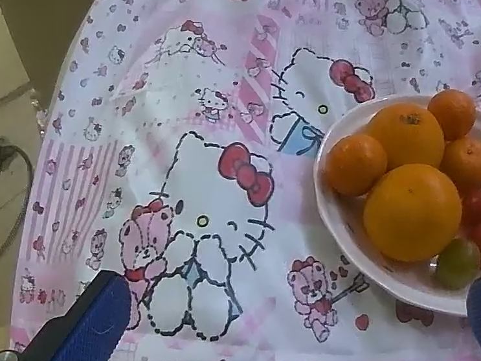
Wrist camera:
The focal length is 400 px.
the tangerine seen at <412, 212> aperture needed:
0.06 m
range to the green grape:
0.24 m
